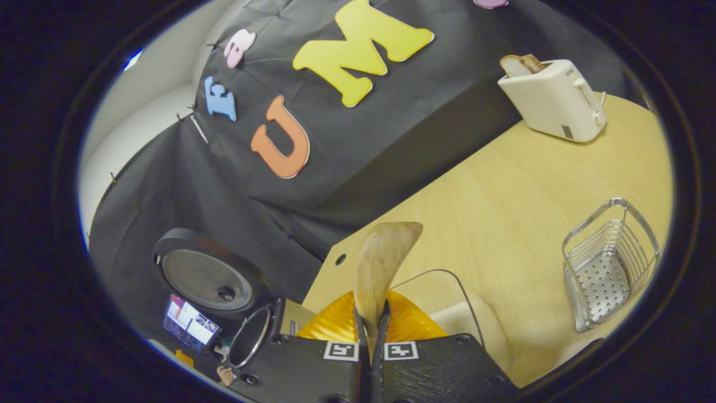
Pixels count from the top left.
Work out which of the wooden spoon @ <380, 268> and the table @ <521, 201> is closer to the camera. wooden spoon
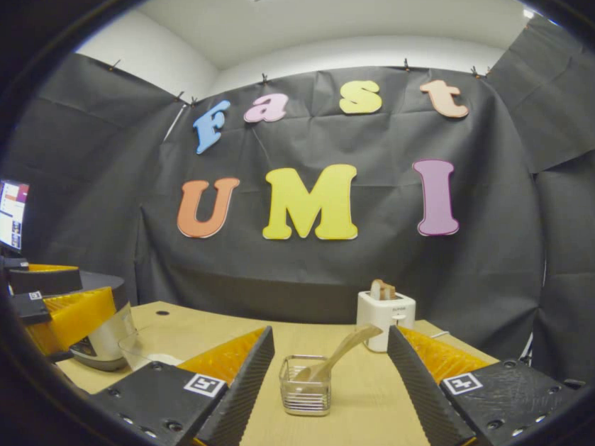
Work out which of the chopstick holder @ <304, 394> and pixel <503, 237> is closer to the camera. chopstick holder @ <304, 394>
